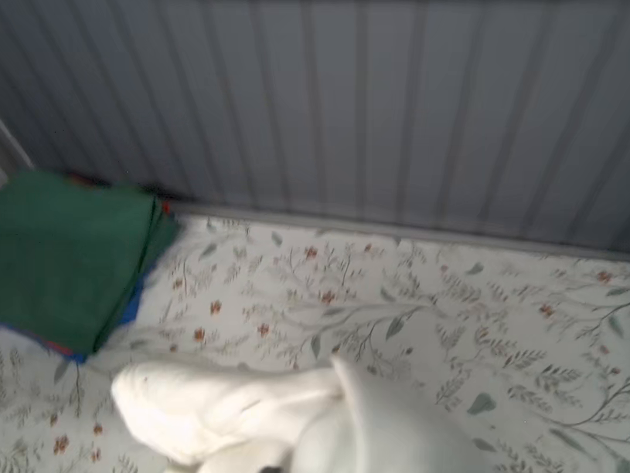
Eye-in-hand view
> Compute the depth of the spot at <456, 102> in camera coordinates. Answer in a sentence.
I'd say 44.5 cm.
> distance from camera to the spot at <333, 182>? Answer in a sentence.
I'd estimate 56.9 cm.
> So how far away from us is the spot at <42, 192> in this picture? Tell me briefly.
Estimated at 55.8 cm.
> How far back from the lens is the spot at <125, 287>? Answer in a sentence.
I'd say 48.7 cm.
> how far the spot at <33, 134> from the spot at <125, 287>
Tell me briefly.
Roughly 34.9 cm in a straight line.
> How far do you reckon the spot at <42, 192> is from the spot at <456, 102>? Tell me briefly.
Close to 55.5 cm.
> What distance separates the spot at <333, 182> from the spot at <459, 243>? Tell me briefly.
Approximately 19.1 cm.
